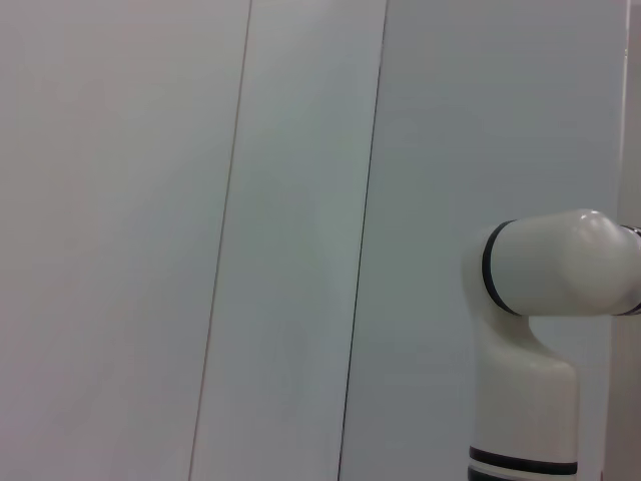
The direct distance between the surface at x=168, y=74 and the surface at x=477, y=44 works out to 60.1 centimeters.
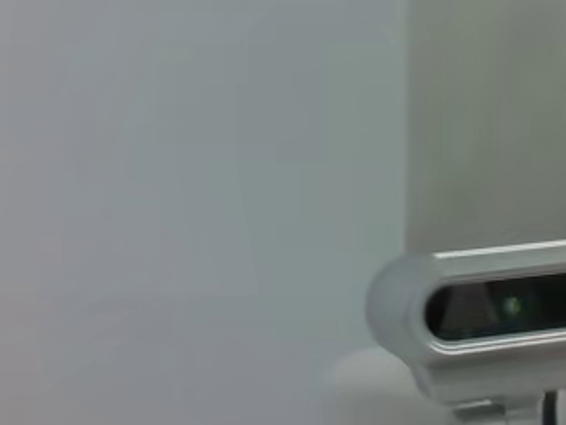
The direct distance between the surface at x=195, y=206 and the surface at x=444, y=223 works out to 118.0 centimeters.
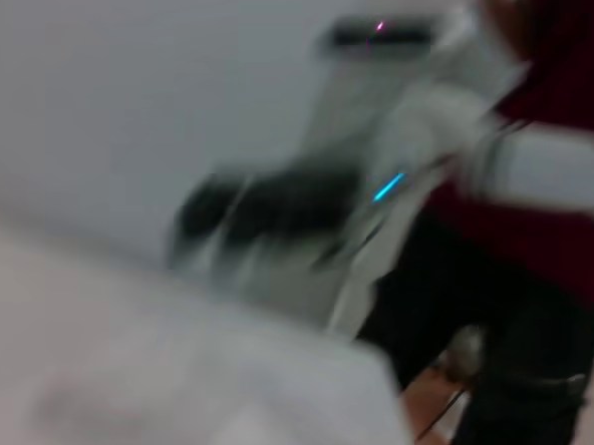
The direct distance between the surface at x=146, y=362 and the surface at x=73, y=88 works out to 33.6 centimeters.
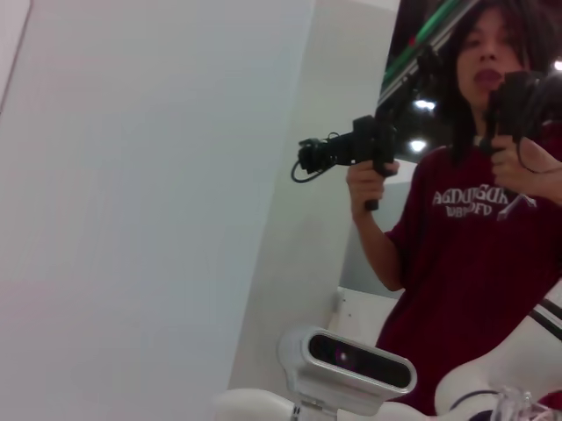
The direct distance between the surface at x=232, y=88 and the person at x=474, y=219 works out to 54.1 centimeters.
